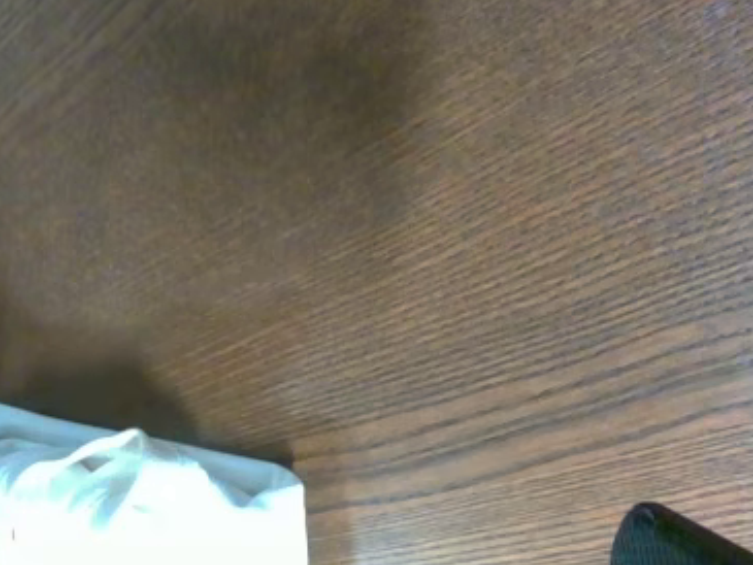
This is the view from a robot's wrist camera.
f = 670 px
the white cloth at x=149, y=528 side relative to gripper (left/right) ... Left
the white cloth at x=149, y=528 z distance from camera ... 23.9 cm
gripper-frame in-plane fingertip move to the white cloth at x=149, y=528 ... Left: 5.5 cm, then down: 10.6 cm
